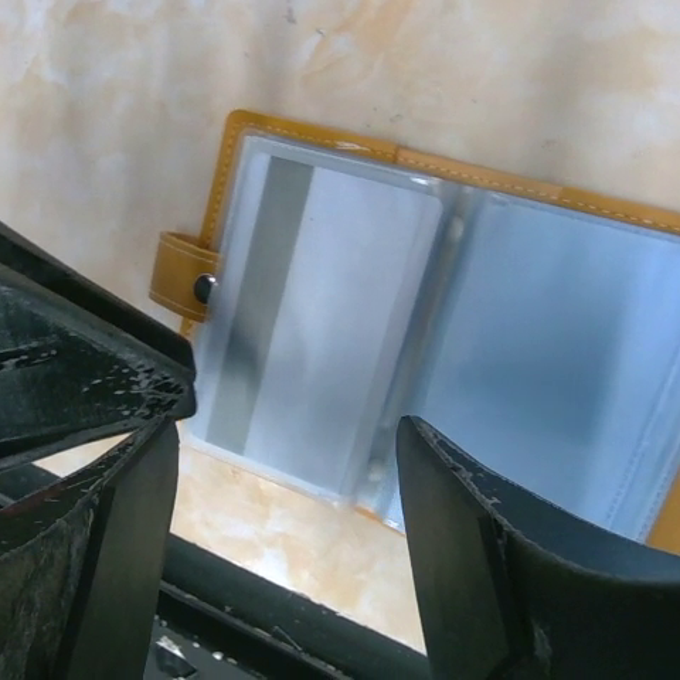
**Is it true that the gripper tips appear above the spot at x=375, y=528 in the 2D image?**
yes

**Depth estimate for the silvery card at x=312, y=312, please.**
roughly 0.170 metres

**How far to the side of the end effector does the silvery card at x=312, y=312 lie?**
0.006 metres to the right

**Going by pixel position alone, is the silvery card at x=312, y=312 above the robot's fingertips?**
yes

